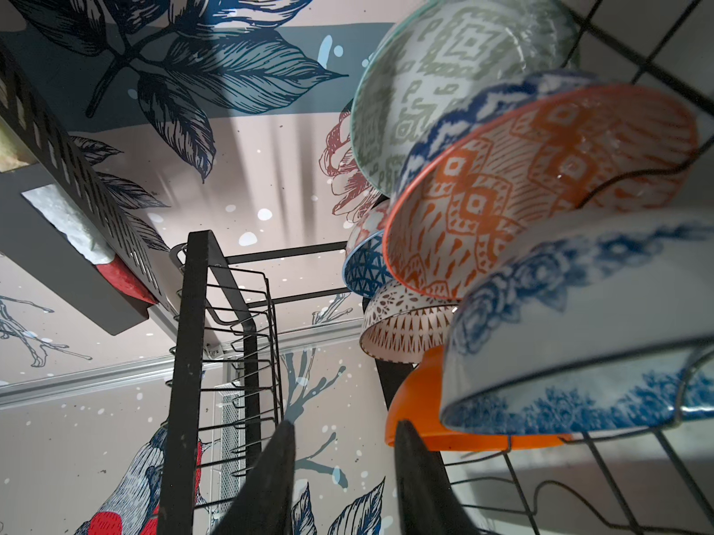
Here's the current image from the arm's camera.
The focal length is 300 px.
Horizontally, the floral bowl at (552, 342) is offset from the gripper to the right.
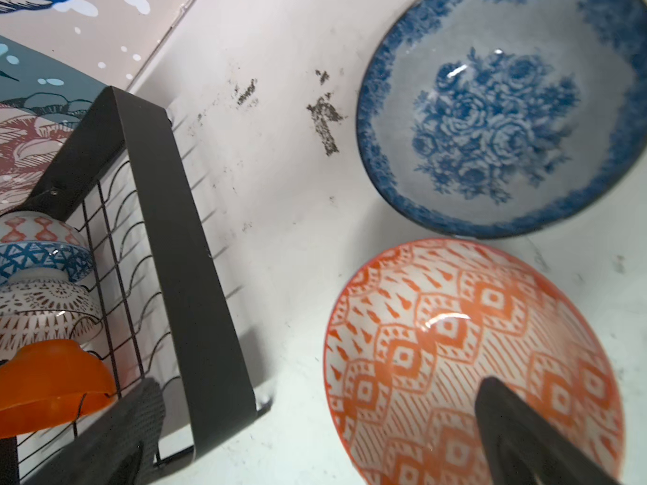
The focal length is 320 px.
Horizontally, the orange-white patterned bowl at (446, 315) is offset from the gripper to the right.
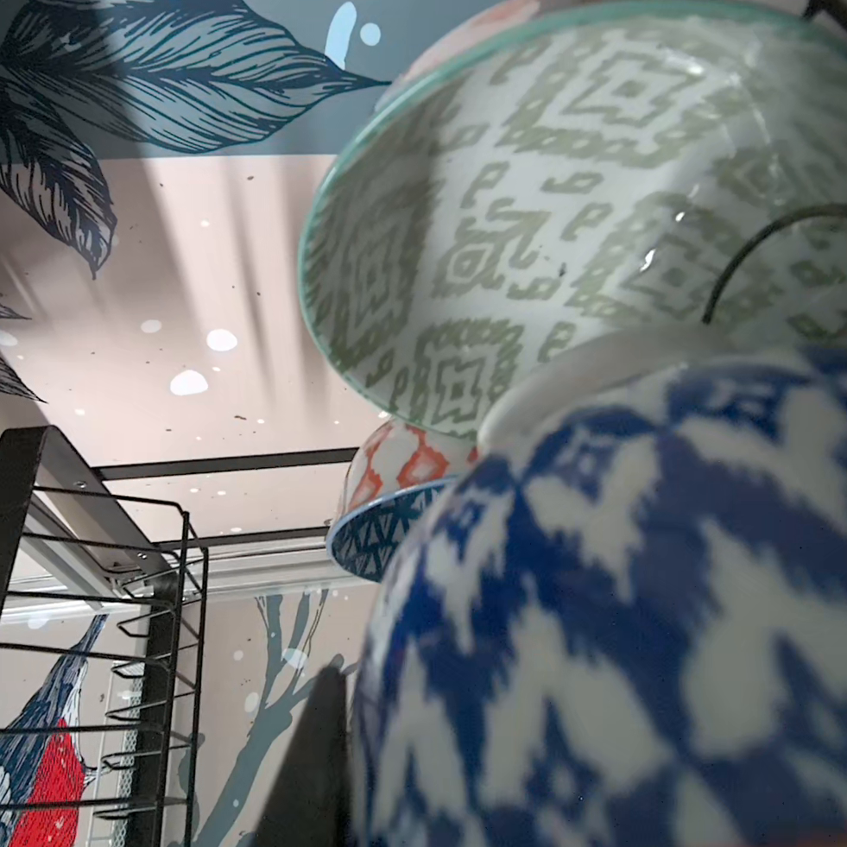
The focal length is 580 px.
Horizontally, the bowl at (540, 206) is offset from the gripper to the right.
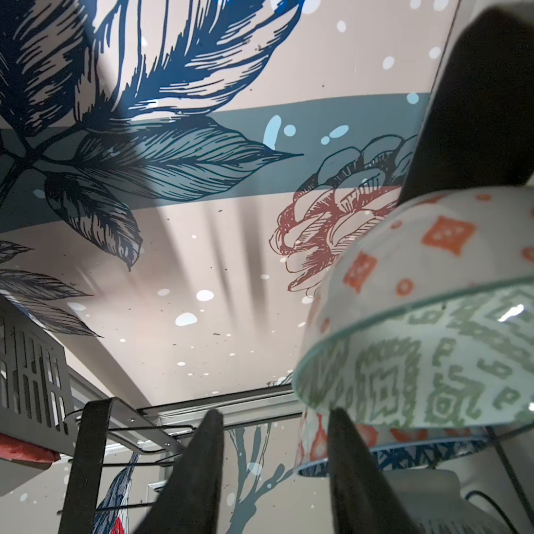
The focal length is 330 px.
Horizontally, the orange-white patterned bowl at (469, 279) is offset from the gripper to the right.
